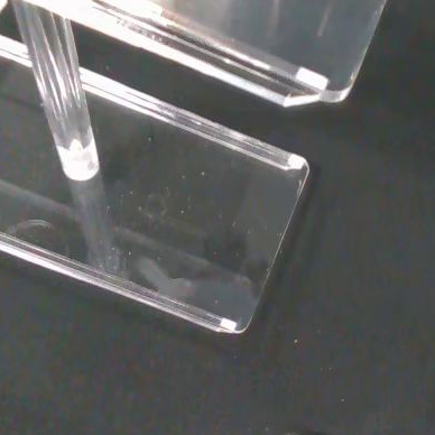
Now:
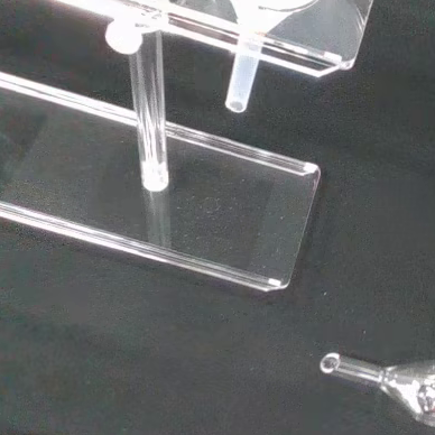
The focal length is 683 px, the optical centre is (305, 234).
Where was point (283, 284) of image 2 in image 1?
[239, 327]
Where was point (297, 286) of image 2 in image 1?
[260, 329]
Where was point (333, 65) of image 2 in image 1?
[311, 93]
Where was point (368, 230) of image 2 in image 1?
[364, 256]
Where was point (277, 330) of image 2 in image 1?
[225, 391]
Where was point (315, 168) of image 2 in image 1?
[303, 163]
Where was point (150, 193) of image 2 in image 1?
[72, 183]
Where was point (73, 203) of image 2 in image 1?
out of view
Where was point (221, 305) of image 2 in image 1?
[153, 350]
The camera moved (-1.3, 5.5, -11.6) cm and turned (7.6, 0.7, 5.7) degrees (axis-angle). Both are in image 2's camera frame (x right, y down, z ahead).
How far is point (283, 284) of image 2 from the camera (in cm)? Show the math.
Match in image 1: (239, 327)
Lens distortion: small
Corrected for the turn = (239, 327) rotated by (-7.6, -0.7, -5.7) degrees = (243, 428)
Parallax in y = 428 − 284 = 144 px
Pixels from centre = 428 − 234 = 194 px
Depth = (focal length × move down − pixels from centre × move ahead) / parallax = (683 × 5.5 − 194 × (-11.6)) / 144 = (3756.5 − (-2250.4)) / 144 = 6006.9 / 144 = 41.7 cm
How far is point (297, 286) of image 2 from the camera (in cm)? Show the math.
Match in image 1: (260, 329)
Lens distortion: small
Corrected for the turn = (260, 329) rotated by (-7.6, -0.7, -5.7) degrees = (265, 428)
Parallax in y = 428 − 286 = 142 px
Pixels from centre = 428 − 234 = 194 px
Depth = (focal length × move down − pixels from centre × move ahead) / parallax = (683 × 5.5 − 194 × (-11.6)) / 142 = (3756.5 − (-2250.4)) / 142 = 6006.9 / 142 = 42.3 cm
